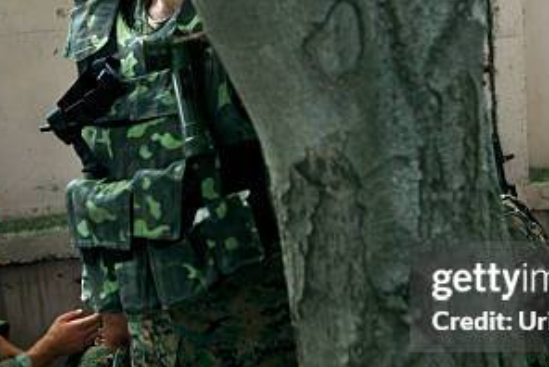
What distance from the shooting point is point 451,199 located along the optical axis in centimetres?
100

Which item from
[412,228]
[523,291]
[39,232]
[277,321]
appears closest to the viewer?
[412,228]

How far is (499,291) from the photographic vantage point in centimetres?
108

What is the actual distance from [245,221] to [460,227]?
82cm

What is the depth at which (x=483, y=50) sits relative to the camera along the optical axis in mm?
1003

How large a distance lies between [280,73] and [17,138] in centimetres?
285

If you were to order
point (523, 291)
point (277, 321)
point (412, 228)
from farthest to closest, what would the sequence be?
point (277, 321) → point (523, 291) → point (412, 228)

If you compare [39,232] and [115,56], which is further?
[39,232]

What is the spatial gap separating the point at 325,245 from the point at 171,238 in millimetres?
810

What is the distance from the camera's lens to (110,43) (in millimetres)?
1936

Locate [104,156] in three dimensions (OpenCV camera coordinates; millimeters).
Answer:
(-372, -59, 1952)

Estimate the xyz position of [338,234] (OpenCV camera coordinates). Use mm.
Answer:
(74, 58, 1009)

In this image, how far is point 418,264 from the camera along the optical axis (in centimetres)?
100

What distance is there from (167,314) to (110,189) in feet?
0.96

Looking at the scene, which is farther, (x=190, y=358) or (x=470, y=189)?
(x=190, y=358)

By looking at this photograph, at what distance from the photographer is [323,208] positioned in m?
1.01

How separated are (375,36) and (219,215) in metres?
0.91

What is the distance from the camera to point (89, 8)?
203cm

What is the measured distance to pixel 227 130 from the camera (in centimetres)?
179

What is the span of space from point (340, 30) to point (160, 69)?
967 mm

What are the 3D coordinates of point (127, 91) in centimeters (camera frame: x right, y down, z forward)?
(-31, -20, 188)

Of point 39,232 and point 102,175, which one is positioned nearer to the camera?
point 102,175

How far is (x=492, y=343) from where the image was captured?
3.56 feet
